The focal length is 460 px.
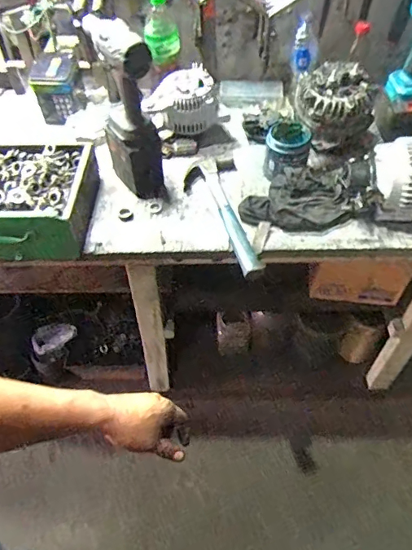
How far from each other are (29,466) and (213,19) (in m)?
1.31

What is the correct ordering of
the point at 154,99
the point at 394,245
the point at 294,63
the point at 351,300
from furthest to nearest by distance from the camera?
the point at 351,300
the point at 294,63
the point at 154,99
the point at 394,245

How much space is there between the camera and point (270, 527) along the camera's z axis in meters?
1.41

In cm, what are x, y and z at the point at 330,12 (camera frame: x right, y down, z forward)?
(30.2, -63.8, 114.3)

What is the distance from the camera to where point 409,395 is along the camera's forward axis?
1.62 m

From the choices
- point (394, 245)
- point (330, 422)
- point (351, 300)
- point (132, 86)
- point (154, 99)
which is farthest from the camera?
point (330, 422)

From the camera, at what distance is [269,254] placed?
92.3 centimetres

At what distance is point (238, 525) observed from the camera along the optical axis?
4.601ft

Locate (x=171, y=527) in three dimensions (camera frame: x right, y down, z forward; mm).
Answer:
(-104, 757, 1373)

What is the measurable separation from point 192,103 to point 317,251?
0.43 meters

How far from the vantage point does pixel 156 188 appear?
1.02 m

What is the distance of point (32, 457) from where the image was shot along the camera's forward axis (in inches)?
52.76

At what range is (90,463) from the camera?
1.38 m

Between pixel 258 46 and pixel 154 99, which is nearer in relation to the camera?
pixel 154 99

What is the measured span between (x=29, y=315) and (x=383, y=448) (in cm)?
123.7

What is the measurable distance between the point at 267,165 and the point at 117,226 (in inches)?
13.76

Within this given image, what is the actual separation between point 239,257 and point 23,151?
0.51 meters

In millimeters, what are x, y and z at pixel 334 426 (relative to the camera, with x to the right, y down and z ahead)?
(424, 502, 1536)

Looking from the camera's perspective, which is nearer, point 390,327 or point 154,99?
point 154,99

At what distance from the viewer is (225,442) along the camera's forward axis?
1509mm

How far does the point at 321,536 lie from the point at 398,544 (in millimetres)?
225

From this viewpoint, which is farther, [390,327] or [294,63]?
[390,327]

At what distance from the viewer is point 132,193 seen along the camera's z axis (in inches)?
40.19
